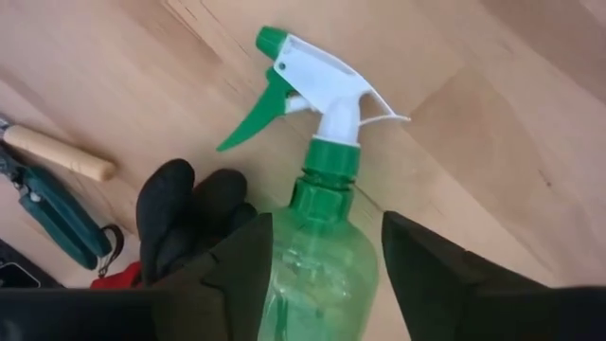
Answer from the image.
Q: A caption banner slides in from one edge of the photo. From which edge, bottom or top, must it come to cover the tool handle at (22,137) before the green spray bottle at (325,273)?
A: top
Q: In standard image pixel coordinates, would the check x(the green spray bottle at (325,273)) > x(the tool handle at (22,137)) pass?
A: yes
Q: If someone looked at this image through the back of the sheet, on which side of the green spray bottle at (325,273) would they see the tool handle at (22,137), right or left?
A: right
